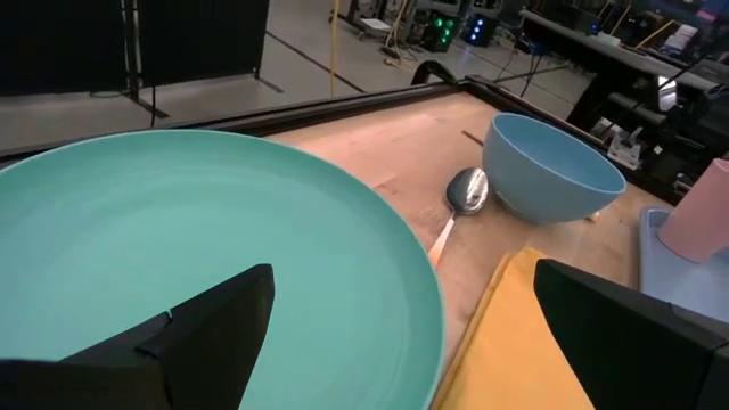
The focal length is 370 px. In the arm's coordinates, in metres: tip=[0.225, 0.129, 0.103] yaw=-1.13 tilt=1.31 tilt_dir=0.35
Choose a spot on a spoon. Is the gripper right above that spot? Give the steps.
Spoon: at (465, 191)
Where the gripper would land: below the image
Gap right in the image ≈ 0.123 m
Gap up in the image ≈ 0.236 m
Image right, in the arm's axes = (cos(yaw), sin(yaw)) = (cos(-1.13), sin(-1.13)) = (0.427, -0.904)
Image up, in the arm's axes = (-sin(yaw), cos(yaw)) = (0.904, 0.427)
Move = gap right × image right + gap up × image up = 0.123 × (0.427, -0.904) + 0.236 × (0.904, 0.427) = (0.266, -0.010) m
Target = tip + move = (0.225, 0.129) + (0.266, -0.010) = (0.491, 0.119) m
Length of the move = √(0.266² + (-0.010)²) = 0.266 m
Lined up (within 0.02 m)? 0.266 ≥ 0.02, so no
